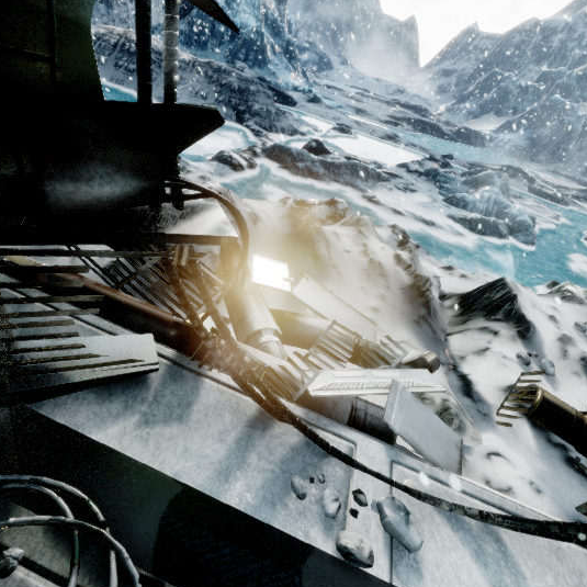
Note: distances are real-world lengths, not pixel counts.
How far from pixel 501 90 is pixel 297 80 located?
33769 mm

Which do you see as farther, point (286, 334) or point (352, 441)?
point (286, 334)

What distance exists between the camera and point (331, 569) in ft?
4.56

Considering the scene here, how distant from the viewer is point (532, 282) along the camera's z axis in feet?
29.3

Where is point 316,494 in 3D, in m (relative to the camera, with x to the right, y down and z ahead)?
(0.10, 0.88, 1.60)

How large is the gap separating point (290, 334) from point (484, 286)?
2.97 m

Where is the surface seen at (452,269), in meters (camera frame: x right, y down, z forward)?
(2.76, -0.43, 6.29)

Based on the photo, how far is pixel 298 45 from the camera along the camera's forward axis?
6649cm

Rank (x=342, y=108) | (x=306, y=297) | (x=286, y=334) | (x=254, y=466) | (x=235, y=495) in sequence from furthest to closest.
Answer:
1. (x=342, y=108)
2. (x=306, y=297)
3. (x=286, y=334)
4. (x=254, y=466)
5. (x=235, y=495)

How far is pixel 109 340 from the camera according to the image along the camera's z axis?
1758mm

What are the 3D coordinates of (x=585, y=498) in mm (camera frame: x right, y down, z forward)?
(1804, 1269, 2359)

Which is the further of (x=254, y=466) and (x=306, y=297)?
(x=306, y=297)

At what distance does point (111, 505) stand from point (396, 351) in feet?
6.43

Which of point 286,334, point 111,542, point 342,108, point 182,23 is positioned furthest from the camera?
point 342,108

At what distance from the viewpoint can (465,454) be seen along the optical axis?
2.41 m

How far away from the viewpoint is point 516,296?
3.89m

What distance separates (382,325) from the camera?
355 cm

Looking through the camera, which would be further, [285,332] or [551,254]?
[551,254]

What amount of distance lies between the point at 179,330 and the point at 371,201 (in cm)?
810

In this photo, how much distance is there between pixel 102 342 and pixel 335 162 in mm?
9510

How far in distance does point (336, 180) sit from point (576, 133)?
1490 inches

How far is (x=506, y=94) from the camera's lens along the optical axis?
45.4 metres

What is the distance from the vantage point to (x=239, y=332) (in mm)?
2415
